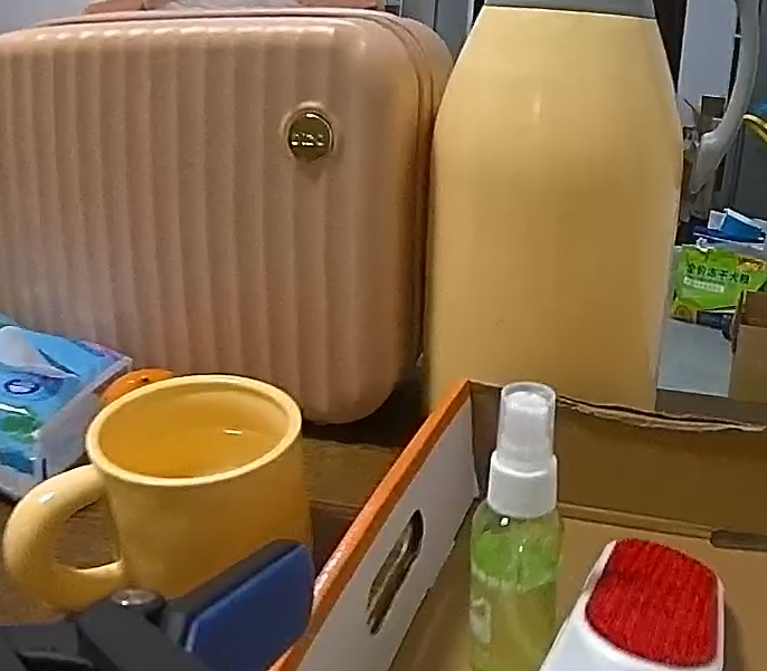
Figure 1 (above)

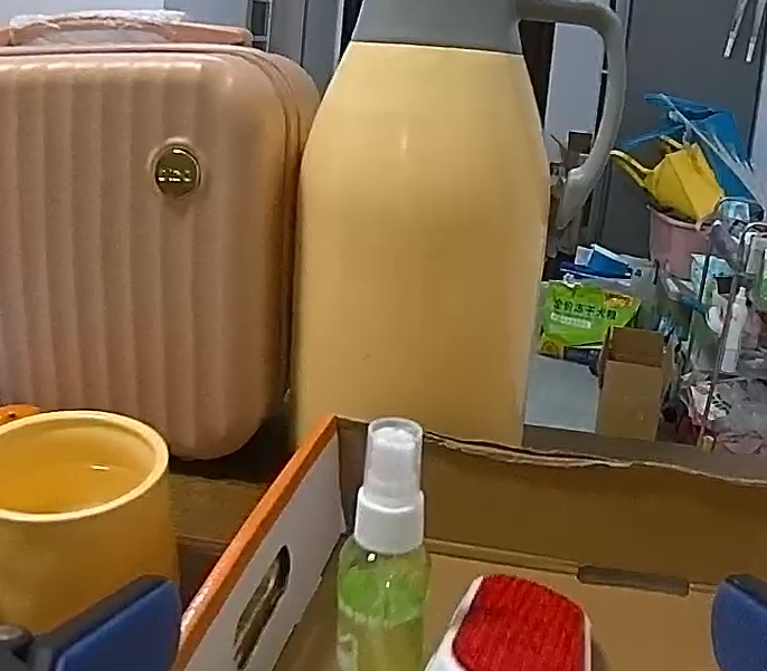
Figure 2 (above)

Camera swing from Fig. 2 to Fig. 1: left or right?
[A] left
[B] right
A

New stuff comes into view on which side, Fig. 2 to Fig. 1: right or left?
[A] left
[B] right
A

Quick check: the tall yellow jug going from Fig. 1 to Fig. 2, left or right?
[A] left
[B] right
A

